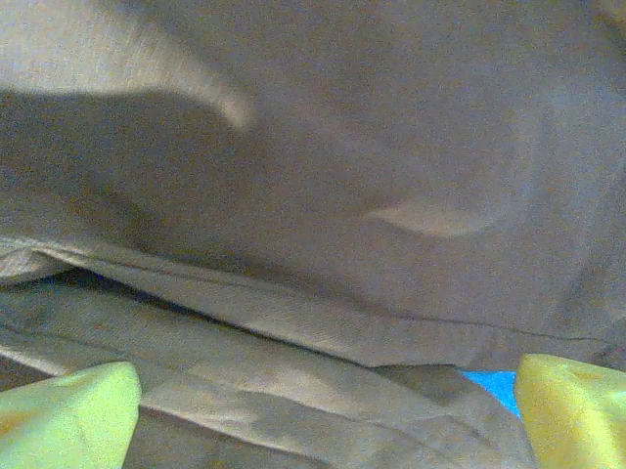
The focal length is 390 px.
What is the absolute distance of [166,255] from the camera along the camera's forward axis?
12.6 cm

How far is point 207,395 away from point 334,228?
0.261 ft

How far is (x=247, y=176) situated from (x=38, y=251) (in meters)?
0.067

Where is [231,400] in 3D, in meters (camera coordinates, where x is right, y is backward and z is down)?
(-0.030, -0.133, 0.058)

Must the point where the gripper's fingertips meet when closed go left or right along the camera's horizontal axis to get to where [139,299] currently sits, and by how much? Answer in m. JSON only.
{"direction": "left", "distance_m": 0.059}

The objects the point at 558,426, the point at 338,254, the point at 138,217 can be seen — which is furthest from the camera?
the point at 338,254

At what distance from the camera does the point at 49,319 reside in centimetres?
10.7

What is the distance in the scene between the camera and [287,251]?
0.150 meters

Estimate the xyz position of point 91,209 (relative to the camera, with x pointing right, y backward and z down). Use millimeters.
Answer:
(-66, -111, -7)

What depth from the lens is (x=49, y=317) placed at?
10.7 centimetres

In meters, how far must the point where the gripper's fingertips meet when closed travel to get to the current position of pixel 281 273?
0.064

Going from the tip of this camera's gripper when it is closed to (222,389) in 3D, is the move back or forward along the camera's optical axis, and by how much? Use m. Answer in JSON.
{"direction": "forward", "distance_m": 0.038}

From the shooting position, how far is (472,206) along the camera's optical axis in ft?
0.631

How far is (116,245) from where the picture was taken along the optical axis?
11.3 centimetres

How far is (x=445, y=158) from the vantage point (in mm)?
185

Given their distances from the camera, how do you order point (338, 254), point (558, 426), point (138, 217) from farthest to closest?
1. point (338, 254)
2. point (138, 217)
3. point (558, 426)

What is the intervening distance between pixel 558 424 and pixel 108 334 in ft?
0.386

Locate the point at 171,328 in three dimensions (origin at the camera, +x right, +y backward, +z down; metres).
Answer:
(-0.047, -0.124, 0.030)

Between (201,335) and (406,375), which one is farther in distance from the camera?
(406,375)

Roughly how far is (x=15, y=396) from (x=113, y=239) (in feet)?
0.164

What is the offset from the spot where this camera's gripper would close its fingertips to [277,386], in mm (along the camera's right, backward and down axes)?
(-16, -48, 21)

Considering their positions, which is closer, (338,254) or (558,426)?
(558,426)

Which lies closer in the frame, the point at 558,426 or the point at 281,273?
the point at 558,426

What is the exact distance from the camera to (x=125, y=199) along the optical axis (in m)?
0.117

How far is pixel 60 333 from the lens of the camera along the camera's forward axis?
10.8 centimetres

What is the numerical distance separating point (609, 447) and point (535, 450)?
0.027 m

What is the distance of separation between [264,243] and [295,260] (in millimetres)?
15
